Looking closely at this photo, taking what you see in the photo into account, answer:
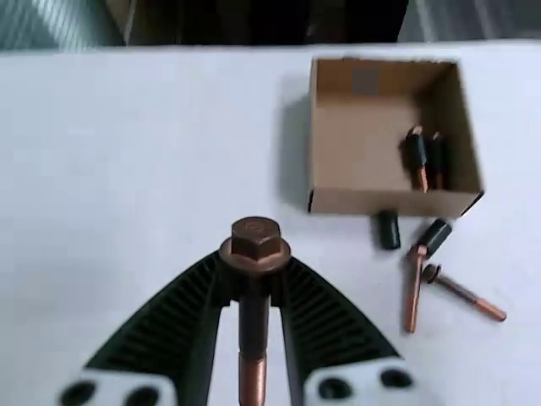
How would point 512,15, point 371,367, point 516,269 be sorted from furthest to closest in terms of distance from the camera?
1. point 512,15
2. point 516,269
3. point 371,367

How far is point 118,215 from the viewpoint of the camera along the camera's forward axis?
1.242 ft

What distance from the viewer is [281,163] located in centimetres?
40.2

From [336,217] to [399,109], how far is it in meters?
0.15

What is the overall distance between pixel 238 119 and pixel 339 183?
0.13 metres

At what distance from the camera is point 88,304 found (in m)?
0.34

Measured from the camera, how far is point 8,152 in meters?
0.41

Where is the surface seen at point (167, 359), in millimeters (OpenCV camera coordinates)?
(-21, 33, 79)

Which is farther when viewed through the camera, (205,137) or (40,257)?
(205,137)

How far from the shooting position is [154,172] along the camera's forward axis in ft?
1.31

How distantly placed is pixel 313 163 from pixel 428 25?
1.29 meters

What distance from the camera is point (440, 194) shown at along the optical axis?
0.33 metres

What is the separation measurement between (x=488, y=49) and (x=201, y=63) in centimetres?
34.5

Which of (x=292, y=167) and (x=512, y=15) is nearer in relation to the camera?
(x=292, y=167)

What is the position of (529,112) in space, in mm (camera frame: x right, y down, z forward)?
(288, -100, 425)

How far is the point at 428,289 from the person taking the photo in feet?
1.12

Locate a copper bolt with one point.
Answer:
(254, 240)

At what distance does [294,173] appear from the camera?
0.40m
